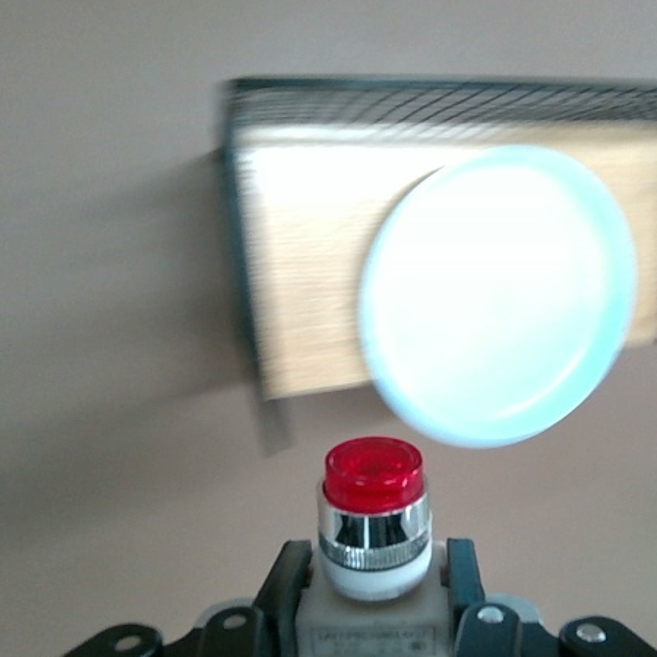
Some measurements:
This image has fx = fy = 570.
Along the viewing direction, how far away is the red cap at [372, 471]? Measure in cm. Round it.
13 cm from the camera.
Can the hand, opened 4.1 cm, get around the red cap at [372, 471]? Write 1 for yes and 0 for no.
1
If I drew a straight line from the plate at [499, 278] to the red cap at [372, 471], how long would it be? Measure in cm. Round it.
Best guess: 24 cm.
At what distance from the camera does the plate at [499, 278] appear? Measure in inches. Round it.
Depth: 14 in.
